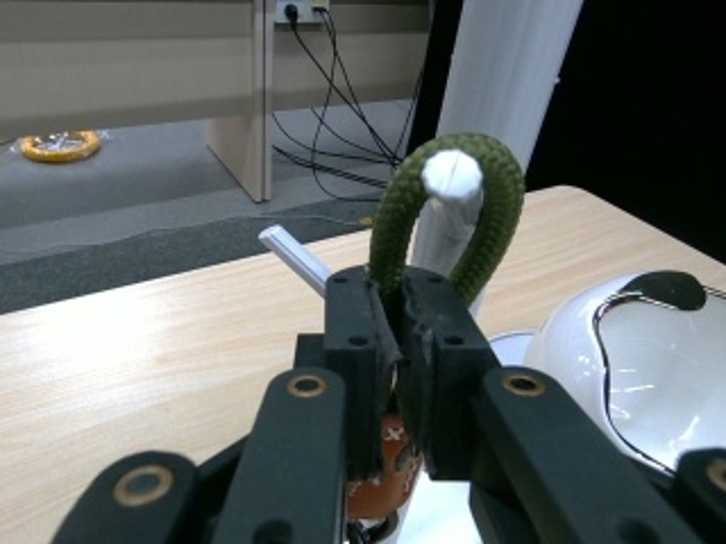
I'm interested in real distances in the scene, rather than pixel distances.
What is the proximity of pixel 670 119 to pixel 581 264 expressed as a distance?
737 millimetres

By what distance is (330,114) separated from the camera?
1991mm

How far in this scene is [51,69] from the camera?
1174 mm

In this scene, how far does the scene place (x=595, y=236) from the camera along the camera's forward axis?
504mm

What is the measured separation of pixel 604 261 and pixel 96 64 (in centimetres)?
128.4

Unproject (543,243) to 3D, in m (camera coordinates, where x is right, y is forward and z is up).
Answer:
(0.175, 0.485, 0.028)

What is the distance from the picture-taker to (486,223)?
9.0 cm

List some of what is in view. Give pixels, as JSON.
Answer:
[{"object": "peg", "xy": [454, 173]}]

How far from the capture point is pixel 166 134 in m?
2.117

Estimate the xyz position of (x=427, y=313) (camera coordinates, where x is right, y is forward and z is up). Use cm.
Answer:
(1.1, 8.9, -0.7)

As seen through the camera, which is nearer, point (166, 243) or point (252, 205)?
point (166, 243)

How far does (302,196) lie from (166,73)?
62.1cm

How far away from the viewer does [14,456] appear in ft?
0.805

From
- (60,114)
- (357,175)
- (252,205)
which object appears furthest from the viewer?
(357,175)

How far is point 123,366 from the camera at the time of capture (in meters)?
0.301

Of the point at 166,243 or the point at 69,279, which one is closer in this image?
the point at 69,279

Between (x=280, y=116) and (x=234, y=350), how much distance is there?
1.900 m

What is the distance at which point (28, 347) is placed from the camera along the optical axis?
30.3 centimetres
